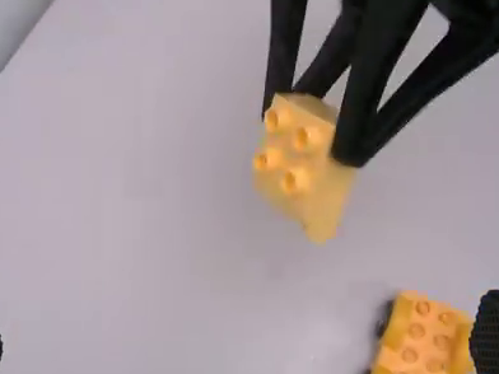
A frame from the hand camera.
Looking down the gripper's axis, the fingertips are behind the studded yellow block located at (x=298, y=176) by 7.6 cm.
Taken left-right from the claw, the studded yellow block located at (x=298, y=176) is located 2.1 cm to the right.
